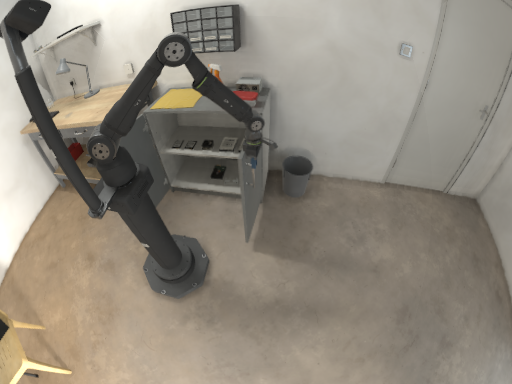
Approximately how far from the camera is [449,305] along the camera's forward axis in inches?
42.74

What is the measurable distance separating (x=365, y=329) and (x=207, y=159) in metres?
1.87

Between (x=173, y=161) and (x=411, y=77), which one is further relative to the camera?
(x=173, y=161)

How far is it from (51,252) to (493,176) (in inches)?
180.05

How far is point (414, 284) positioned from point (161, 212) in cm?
206.4

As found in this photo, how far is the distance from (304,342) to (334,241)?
752 mm

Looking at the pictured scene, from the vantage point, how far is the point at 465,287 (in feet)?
3.76

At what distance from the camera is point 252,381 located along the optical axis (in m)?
0.93

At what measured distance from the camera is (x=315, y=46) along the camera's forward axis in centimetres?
118.6

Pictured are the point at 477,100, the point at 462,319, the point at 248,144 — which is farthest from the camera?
the point at 477,100

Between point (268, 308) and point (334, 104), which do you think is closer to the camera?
point (268, 308)

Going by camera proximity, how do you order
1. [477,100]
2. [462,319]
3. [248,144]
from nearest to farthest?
[248,144]
[462,319]
[477,100]

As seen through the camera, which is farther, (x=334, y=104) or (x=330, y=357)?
(x=334, y=104)

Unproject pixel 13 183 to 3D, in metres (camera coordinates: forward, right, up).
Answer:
(1.322, -2.491, 0.087)

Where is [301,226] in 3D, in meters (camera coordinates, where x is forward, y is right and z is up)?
(1.643, 0.341, -0.259)

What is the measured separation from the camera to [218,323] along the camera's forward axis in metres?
1.17

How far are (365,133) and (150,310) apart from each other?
201.5cm

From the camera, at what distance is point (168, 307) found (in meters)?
1.23

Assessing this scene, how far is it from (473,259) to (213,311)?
7.411 feet

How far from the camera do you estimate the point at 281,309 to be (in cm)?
123.3

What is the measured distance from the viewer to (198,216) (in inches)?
67.49

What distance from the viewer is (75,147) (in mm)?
1850

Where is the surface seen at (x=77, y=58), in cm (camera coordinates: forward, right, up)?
(134.0, -165.2, 123.6)
